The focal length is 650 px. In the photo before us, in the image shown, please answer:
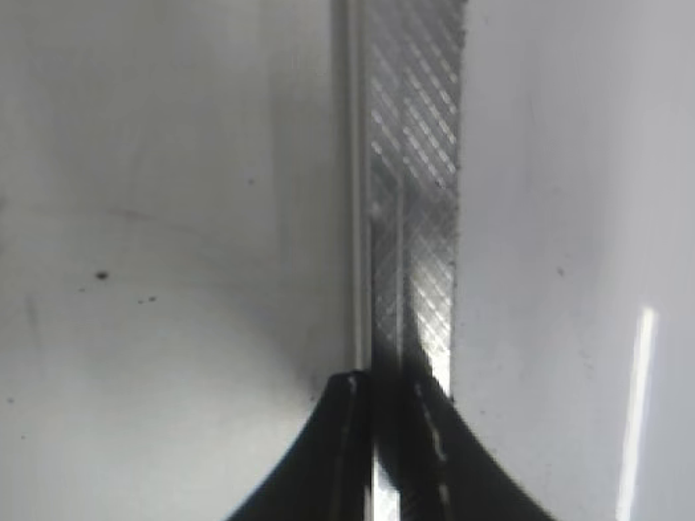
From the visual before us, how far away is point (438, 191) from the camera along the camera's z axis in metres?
0.109

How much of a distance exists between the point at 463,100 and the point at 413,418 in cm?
5.2

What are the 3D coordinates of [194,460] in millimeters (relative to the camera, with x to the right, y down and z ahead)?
(-28, 37, 123)

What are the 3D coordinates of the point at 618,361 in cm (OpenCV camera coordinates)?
(5.4, 2.0, 13.1)

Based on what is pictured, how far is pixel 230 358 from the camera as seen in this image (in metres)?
0.118

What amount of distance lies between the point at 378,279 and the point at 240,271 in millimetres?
24

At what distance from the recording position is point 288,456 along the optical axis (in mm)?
90

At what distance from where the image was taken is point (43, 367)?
0.112 m

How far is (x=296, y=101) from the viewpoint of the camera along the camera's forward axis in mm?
107

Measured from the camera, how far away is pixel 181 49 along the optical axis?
0.102 meters

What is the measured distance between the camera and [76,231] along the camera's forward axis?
0.350 ft

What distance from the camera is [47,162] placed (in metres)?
0.103

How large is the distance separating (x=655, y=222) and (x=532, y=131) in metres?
0.031

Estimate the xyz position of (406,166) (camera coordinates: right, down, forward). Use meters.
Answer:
(0.010, -0.015, 0.107)

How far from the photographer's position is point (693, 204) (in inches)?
4.80

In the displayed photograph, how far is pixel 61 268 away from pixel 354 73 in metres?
0.057

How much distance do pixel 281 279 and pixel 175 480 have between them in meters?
0.044

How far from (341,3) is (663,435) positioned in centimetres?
11.0
